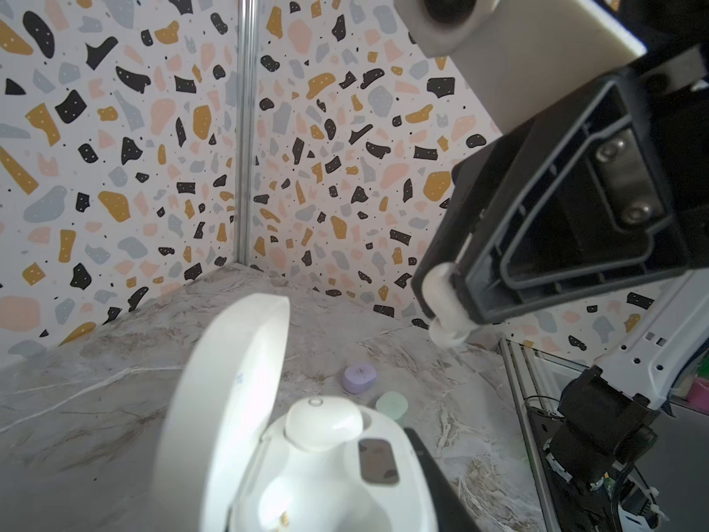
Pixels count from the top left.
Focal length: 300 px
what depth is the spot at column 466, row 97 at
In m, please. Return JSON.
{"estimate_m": 0.647}
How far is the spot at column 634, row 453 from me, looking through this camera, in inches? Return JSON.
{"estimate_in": 14.2}
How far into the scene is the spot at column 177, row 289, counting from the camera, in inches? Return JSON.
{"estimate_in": 25.7}
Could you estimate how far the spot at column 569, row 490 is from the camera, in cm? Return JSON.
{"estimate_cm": 40.3}
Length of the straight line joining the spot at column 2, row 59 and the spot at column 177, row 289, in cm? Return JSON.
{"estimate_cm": 42.5}
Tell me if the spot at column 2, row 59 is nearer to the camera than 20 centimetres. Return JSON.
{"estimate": false}
